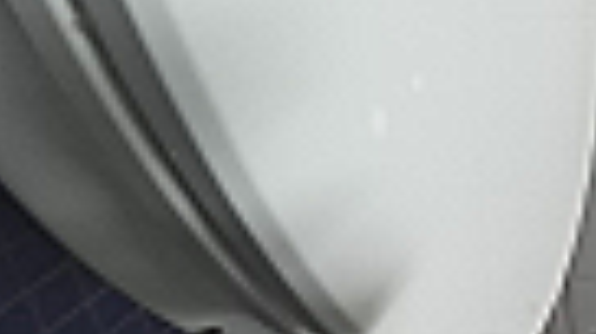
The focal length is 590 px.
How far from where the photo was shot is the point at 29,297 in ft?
1.871

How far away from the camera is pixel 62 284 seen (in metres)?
0.595

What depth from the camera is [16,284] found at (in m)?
0.559

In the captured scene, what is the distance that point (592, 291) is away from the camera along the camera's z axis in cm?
51.2

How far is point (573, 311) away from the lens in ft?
1.747
